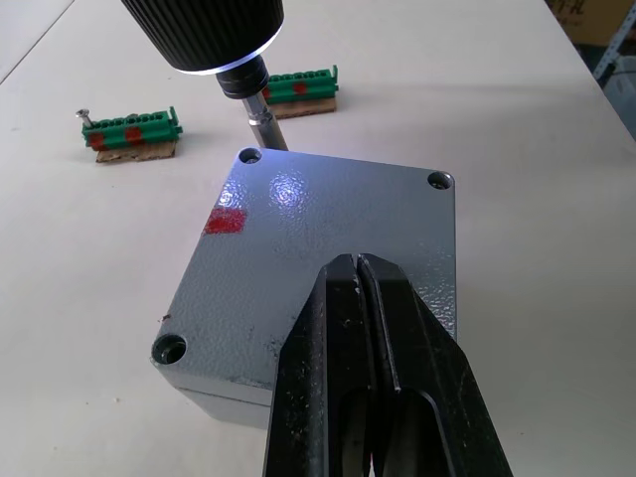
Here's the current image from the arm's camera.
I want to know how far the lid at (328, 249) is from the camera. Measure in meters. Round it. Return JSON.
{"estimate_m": 0.11}
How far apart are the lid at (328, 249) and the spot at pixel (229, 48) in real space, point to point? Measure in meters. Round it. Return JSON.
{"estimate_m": 0.06}
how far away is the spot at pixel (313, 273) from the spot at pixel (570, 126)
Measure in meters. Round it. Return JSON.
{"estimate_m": 0.21}
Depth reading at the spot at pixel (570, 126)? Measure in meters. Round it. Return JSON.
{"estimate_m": 0.23}
